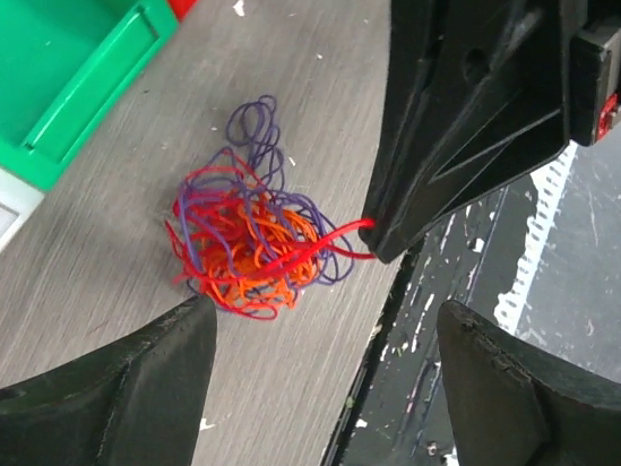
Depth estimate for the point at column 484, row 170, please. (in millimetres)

~181 mm

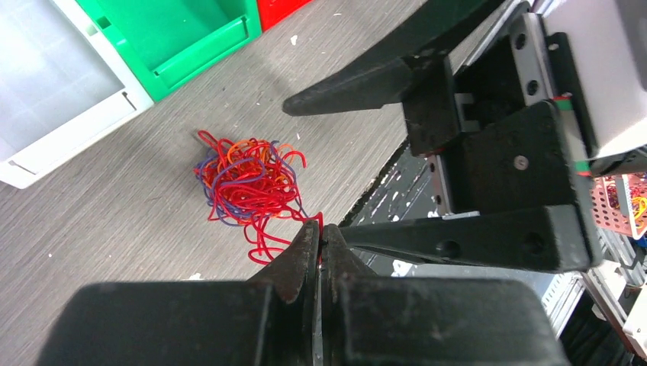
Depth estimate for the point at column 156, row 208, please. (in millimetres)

~325 mm

